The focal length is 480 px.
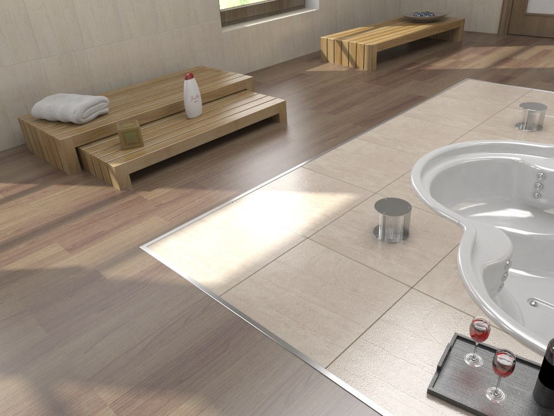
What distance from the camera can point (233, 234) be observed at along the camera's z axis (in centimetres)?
210

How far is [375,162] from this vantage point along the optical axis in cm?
263

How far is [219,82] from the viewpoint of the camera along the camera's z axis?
11.1 feet

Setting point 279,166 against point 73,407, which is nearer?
point 73,407

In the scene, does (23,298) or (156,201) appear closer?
(23,298)

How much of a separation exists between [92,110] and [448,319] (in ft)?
7.46

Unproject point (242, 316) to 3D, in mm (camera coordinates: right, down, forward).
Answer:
(-118, 373, 1649)

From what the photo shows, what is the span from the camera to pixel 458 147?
2703 mm

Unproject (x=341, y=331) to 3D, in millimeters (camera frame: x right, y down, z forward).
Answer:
(209, 403, 1564)

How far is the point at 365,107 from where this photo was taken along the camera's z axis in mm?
3404

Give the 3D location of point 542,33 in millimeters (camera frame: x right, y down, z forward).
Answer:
(2690, -1765, 4854)

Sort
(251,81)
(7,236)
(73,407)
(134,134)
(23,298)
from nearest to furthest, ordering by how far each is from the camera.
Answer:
(73,407) → (23,298) → (7,236) → (134,134) → (251,81)

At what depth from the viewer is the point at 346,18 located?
16.9ft

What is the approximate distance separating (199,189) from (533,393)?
172 cm

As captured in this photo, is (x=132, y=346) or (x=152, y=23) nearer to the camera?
(x=132, y=346)

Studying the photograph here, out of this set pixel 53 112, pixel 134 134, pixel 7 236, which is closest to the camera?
pixel 7 236

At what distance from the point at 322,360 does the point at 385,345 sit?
0.21m

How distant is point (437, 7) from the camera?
5482mm

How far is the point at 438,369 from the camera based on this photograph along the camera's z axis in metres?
1.38

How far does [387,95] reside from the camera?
3602mm

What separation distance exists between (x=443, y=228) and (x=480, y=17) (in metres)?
4.11

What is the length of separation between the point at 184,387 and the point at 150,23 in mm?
2951

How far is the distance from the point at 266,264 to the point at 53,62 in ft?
7.39
